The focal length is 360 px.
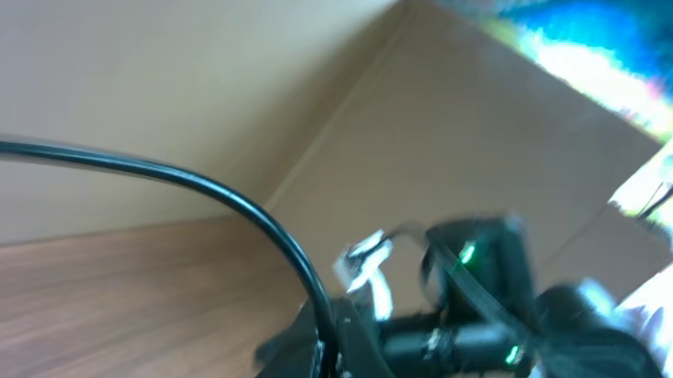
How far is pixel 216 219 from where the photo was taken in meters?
0.963

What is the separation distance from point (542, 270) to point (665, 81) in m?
1.716

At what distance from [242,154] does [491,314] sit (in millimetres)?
698

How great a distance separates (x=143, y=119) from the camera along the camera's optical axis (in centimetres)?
58.9

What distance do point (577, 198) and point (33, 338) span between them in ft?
3.239

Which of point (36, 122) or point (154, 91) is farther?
point (154, 91)

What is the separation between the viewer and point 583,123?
0.734 metres

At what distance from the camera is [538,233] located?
0.780 m

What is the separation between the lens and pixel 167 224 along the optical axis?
0.832 m

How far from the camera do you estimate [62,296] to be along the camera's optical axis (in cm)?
56.4

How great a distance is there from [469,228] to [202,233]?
75.4 cm

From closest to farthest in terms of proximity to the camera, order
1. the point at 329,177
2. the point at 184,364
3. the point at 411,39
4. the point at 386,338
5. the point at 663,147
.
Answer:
the point at 386,338 → the point at 184,364 → the point at 663,147 → the point at 411,39 → the point at 329,177

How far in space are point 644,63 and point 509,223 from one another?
222.6 centimetres

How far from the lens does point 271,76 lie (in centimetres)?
73.4

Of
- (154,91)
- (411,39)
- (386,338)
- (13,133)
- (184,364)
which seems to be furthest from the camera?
(411,39)

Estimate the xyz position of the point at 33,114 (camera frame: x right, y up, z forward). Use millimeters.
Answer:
(-402, 99, 464)

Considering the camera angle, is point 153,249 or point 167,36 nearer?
point 167,36

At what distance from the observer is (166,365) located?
1.920ft

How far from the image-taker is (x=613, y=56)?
1.884m

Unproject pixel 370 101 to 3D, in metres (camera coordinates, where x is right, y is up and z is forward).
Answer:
(0.088, 0.231, 0.945)

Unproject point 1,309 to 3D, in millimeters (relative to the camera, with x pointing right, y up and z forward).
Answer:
(-481, -173, 502)

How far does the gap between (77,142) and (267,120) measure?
0.387 metres
